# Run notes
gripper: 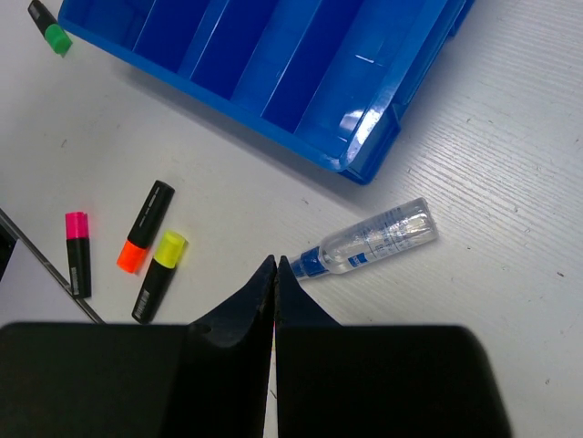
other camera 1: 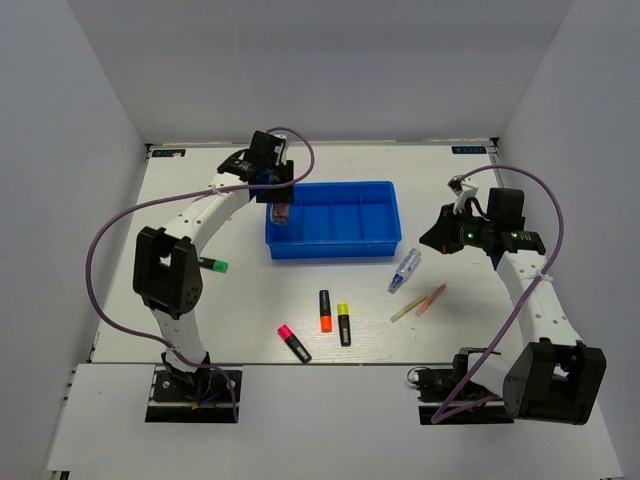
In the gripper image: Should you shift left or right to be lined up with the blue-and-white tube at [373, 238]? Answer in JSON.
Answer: {"answer": "right"}
